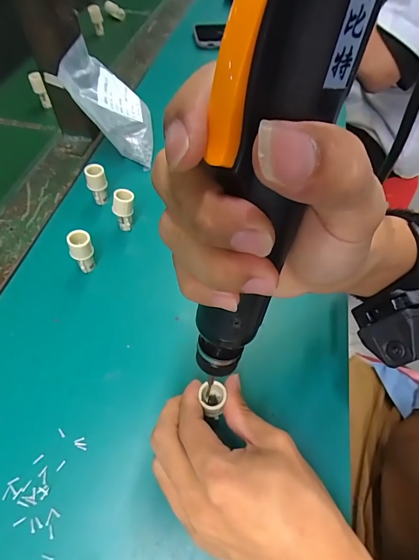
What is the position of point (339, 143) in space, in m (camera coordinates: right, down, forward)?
(0.035, -0.037, 0.094)

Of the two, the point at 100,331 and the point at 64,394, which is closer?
the point at 64,394

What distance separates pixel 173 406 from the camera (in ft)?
0.765

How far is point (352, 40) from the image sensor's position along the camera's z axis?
90 millimetres

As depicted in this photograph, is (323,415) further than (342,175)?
Yes

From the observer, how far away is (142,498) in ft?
0.764

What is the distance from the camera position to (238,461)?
0.619 ft

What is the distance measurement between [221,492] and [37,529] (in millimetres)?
129

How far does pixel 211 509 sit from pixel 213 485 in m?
0.013

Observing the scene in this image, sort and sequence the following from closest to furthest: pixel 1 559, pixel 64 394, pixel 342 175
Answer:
pixel 342 175 < pixel 1 559 < pixel 64 394

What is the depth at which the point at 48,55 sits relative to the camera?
0.357m

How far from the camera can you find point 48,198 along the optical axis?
1.238 ft

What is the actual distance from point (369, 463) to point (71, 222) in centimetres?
42.7

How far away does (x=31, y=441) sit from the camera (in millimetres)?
246

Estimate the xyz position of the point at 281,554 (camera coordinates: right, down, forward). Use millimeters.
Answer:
(37, 140, 179)

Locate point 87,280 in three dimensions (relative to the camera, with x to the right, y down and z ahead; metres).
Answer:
(-0.113, 0.000, 0.327)

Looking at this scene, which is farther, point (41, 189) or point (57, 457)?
point (41, 189)

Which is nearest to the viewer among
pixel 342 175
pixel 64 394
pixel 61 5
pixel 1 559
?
pixel 342 175

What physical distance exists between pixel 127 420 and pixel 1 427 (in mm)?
88

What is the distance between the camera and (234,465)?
0.186 metres

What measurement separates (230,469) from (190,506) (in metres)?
0.031

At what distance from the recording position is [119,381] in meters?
0.275

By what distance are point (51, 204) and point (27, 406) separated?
0.691ft
